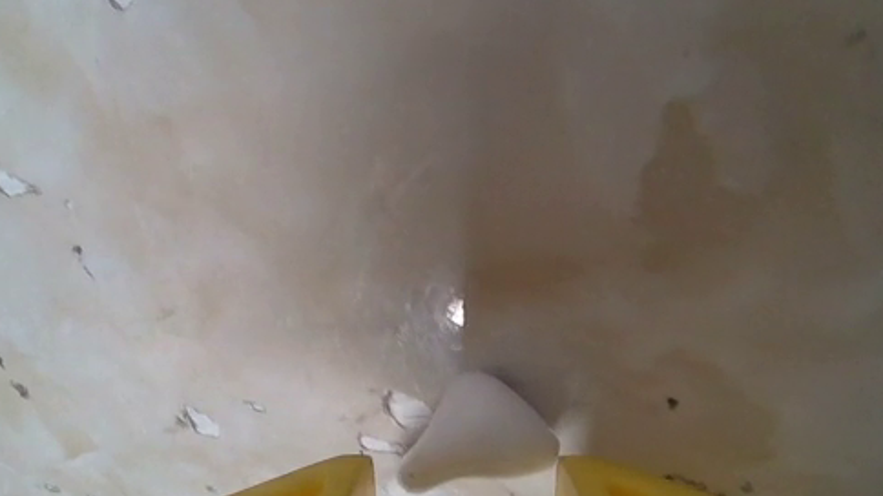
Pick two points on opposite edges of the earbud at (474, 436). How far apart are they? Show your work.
Real size ≈ 1.4 cm
Edges: (464, 372), (481, 477)
Size in pixels = √((481 - 464)² + (477 - 372)²) = 106 px
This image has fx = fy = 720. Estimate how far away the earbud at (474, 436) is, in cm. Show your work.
Depth = focal length × real size / size in pixels = 720 × 1.4 / 106 = 9.5 cm
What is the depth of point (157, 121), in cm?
10.4
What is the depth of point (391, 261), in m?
0.096
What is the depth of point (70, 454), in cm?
15.8
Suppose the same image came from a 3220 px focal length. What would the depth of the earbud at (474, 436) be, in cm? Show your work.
Depth = focal length × real size / size in pixels = 3220 × 1.4 / 106 = 42.5 cm
